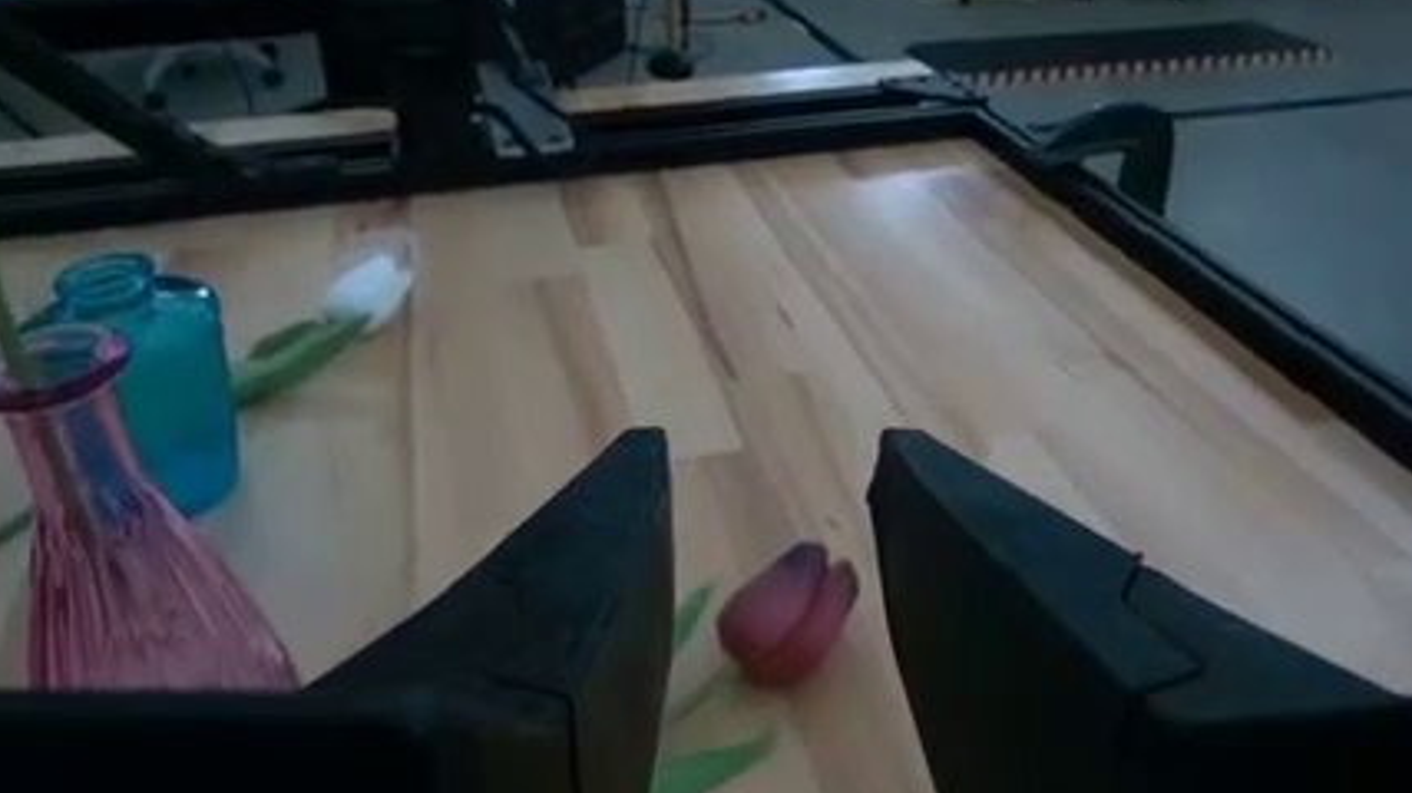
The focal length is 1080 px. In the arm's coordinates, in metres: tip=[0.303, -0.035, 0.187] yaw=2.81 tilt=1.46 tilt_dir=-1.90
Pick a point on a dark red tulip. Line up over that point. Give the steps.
Dark red tulip: pixel (788, 612)
Where the gripper would land: below the image
Offset right in the image ≈ 0.014 m
Offset up in the image ≈ 0.158 m
Image right, in the arm's axes = (cos(yaw), sin(yaw)) = (cos(2.81), sin(2.81)) = (-0.946, 0.326)
Image up, in the arm's axes = (-sin(yaw), cos(yaw)) = (-0.326, -0.946)
Move = offset right * image right + offset up * image up = 0.014 * (-0.946, 0.326) + 0.158 * (-0.326, -0.946) = (-0.065, -0.145) m
Target = tip + move = (0.303, -0.035) + (-0.065, -0.145) = (0.238, -0.180) m
Distance to move = sqrt((-0.065)^2 + (-0.145)^2) = 0.159 m
Lined up to begin with (within 0.02 m)? 0.159 >= 0.02, so no
